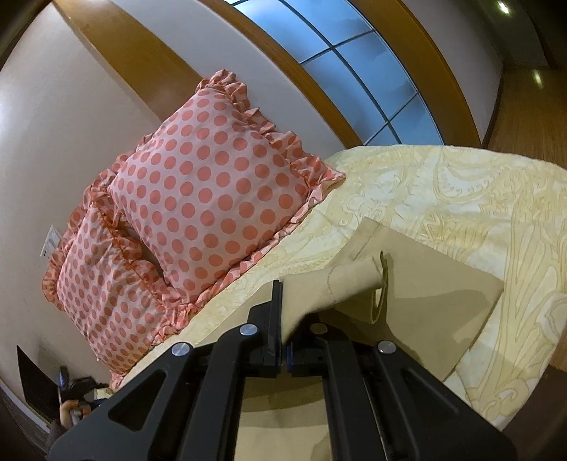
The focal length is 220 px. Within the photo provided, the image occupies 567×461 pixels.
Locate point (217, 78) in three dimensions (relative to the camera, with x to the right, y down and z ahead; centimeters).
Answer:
(-17.3, -40.7, 46.3)

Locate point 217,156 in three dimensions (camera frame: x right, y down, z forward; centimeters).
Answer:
(-12.4, -14.2, 38.8)

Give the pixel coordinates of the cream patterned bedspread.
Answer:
(478, 199)

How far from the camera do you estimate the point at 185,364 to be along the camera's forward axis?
58 mm

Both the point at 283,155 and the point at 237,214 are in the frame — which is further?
the point at 283,155

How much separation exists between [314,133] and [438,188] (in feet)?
1.550

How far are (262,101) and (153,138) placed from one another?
0.309m

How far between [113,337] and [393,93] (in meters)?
1.661

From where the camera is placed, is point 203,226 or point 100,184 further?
point 100,184

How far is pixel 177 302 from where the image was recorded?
46.6cm

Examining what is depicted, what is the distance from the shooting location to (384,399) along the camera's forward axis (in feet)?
0.159

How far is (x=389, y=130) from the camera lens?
102.1cm

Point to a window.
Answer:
(354,53)

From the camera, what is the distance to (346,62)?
85.3 centimetres

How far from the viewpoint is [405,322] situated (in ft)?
0.400

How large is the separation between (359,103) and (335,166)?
76.0 centimetres

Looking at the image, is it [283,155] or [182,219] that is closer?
[182,219]

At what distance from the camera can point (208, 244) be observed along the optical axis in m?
0.397

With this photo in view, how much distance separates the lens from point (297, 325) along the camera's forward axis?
0.272ft
